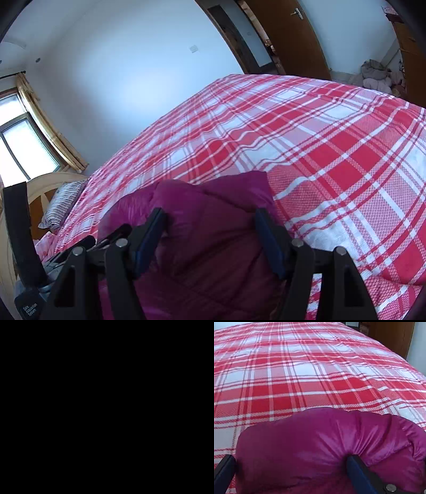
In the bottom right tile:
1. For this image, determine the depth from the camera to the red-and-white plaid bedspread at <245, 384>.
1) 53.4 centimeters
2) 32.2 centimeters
2
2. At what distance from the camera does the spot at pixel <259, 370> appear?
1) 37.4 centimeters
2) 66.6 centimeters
1
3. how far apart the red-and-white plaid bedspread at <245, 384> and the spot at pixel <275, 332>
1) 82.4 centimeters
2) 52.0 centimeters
2
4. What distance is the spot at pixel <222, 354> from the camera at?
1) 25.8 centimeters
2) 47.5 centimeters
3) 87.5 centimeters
2
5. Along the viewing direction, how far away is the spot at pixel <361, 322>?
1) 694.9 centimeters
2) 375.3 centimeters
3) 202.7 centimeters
2
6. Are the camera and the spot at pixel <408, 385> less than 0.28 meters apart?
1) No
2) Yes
1
